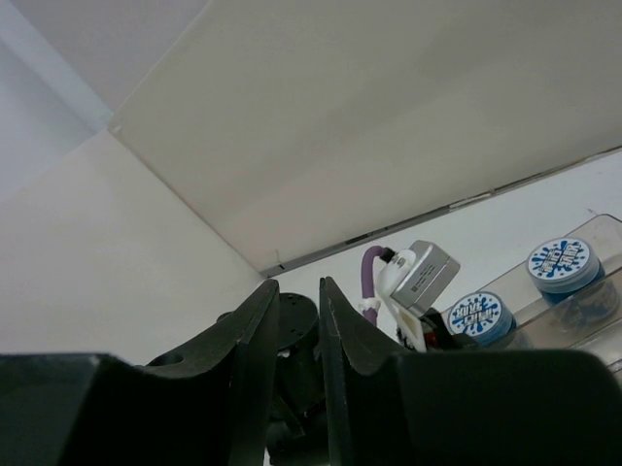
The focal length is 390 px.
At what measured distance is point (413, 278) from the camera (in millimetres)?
244

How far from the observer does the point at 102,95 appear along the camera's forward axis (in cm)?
95.3

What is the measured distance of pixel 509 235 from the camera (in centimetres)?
58.2

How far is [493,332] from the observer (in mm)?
389

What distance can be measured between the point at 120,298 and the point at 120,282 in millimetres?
36

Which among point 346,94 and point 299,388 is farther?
point 346,94

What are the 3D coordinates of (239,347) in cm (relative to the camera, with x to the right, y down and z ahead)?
(-1.6, 2.5, 8.5)

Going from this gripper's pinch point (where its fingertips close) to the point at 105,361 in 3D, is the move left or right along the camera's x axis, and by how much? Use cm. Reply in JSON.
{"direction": "left", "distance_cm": 1.6}

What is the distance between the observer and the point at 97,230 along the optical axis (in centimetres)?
87.3

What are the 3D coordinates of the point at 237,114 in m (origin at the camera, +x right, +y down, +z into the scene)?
(-0.160, -0.259, 0.815)

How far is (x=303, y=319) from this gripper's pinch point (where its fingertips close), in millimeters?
76

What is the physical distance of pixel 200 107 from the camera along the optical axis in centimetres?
83.5

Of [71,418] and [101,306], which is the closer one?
[71,418]

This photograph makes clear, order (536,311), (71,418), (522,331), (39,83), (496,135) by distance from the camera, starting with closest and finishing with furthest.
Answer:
(71,418), (522,331), (536,311), (496,135), (39,83)

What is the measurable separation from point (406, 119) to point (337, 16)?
0.691 ft

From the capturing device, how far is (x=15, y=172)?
0.826m

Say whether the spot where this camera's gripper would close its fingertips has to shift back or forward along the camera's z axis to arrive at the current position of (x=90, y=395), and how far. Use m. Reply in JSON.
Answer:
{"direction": "back", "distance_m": 0.113}

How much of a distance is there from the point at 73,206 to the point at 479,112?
0.856m

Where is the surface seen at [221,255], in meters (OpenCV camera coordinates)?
(-0.260, 0.056, 1.087)

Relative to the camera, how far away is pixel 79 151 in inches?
35.20

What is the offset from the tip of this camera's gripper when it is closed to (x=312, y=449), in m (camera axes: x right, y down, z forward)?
(0.005, 0.116, 0.092)

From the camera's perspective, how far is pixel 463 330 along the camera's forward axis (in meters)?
0.410

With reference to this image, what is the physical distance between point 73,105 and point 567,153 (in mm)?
1104

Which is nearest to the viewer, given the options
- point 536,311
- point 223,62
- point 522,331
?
point 522,331

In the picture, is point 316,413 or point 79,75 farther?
point 79,75

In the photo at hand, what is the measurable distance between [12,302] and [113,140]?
444 mm

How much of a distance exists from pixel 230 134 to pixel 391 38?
40.3cm
